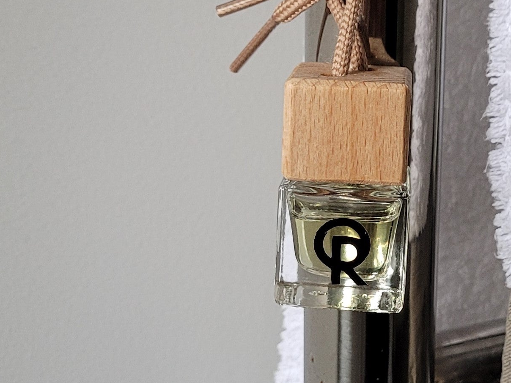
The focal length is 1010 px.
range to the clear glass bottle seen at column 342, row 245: 22.0cm.
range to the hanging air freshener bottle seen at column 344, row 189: 21.5cm.
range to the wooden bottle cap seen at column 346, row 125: 20.1cm.
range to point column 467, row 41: 28.3cm.
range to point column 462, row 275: 30.0cm.
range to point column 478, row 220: 29.8cm.
